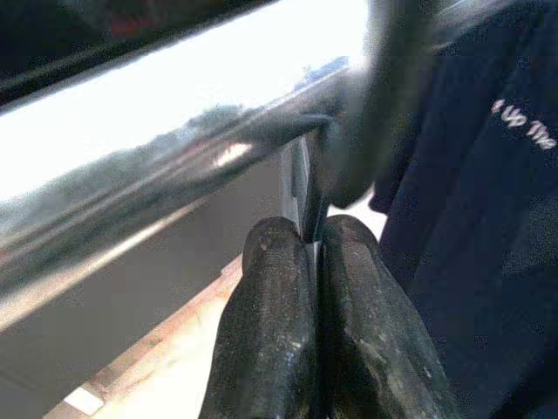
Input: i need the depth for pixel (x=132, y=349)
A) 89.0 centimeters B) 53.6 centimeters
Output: A) 89.0 centimeters
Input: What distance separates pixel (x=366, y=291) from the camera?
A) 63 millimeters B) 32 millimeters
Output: A) 63 millimeters
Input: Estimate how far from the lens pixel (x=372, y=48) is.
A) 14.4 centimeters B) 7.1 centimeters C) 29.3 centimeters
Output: B) 7.1 centimeters
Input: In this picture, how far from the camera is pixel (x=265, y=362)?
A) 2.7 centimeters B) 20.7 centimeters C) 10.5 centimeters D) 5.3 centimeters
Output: D) 5.3 centimeters
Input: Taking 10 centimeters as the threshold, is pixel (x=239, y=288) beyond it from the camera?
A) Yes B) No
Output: B) No
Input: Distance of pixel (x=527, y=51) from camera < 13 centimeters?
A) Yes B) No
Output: B) No
